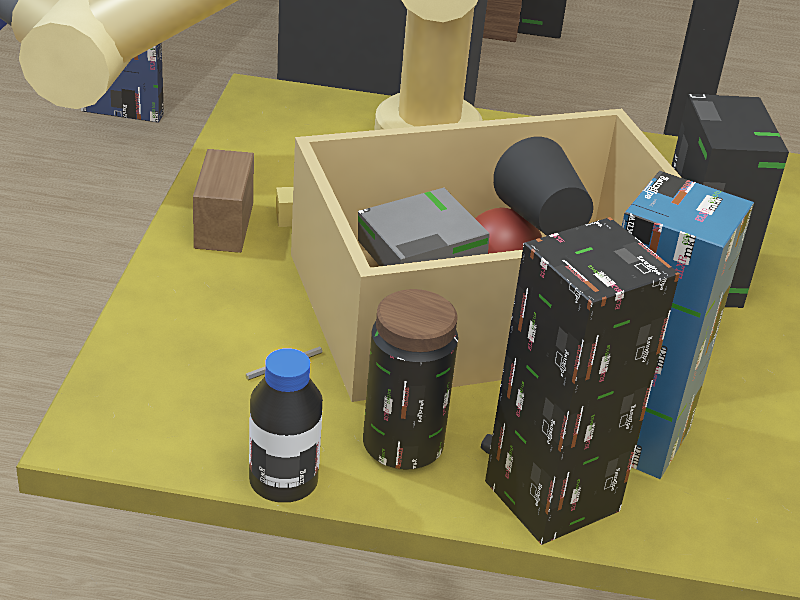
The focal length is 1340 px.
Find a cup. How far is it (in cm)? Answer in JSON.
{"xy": [542, 186], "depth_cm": 106.9}
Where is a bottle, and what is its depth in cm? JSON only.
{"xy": [285, 429], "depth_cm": 89.9}
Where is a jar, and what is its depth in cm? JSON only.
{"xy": [410, 378], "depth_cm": 91.7}
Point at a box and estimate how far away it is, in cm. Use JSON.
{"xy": [421, 230], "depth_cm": 105.2}
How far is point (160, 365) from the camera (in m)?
1.049
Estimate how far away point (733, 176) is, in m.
1.087
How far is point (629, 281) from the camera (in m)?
0.820
